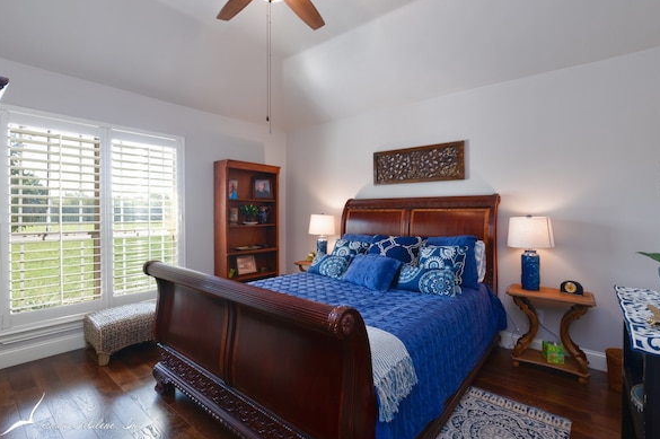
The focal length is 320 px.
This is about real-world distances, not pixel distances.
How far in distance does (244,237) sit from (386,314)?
3008mm

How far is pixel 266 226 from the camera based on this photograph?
4773 mm

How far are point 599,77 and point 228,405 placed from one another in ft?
12.7

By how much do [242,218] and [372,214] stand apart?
186 centimetres

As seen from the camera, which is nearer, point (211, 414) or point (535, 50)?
point (211, 414)

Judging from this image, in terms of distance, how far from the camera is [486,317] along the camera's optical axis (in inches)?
110

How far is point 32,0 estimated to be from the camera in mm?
2419

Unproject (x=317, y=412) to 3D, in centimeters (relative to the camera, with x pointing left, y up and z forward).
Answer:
(6, -88, 146)

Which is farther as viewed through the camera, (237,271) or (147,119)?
(237,271)

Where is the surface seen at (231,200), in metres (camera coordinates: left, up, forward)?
(1.35, 0.26, 4.34)

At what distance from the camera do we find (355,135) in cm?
437

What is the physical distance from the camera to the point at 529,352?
118 inches

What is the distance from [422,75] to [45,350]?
4615mm

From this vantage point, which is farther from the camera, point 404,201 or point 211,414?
point 404,201

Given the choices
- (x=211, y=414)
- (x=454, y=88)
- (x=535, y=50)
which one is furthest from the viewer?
(x=454, y=88)

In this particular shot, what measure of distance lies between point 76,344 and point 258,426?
8.35ft

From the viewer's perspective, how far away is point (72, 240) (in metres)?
3.03

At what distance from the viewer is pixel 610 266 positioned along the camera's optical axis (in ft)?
9.16

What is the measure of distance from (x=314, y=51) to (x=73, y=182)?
9.38ft

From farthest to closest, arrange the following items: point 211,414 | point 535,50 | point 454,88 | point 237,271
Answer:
point 237,271
point 454,88
point 535,50
point 211,414

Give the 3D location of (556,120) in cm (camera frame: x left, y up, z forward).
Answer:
(-208, 91, 301)

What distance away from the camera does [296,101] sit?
175 inches

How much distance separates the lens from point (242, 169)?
446 centimetres
